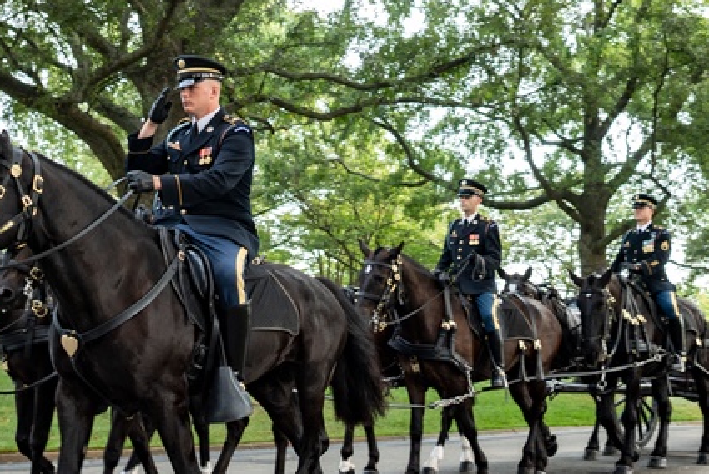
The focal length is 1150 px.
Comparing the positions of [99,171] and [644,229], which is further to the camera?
[99,171]

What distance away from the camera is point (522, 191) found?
2902 centimetres

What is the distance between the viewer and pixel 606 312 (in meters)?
13.9

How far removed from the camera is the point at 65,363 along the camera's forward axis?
22.2ft

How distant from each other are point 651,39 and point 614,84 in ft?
4.79

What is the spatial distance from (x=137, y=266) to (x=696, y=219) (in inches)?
1367

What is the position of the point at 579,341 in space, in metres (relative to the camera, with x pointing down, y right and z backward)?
(1.23, 2.67, -13.80)

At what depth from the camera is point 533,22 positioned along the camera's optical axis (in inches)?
833

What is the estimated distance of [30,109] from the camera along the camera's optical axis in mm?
18824

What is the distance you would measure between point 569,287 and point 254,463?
4.68 m

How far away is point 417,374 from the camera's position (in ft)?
42.0

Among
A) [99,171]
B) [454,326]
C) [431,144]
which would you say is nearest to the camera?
[454,326]

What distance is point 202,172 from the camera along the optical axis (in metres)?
7.36

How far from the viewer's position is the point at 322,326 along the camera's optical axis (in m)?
8.33

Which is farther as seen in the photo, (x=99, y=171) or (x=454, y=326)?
(x=99, y=171)

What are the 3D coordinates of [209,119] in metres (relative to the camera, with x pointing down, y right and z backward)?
(-0.78, -0.96, -7.60)

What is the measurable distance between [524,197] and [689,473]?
52.3 feet

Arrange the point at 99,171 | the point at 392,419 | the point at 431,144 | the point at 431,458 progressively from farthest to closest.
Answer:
the point at 99,171
the point at 431,144
the point at 392,419
the point at 431,458

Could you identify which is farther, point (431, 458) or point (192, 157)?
point (431, 458)

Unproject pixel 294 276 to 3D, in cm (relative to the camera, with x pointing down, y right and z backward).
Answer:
(27, -43, -828)

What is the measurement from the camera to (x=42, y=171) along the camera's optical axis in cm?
660

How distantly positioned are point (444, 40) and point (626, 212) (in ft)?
54.9

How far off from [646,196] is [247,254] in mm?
9243
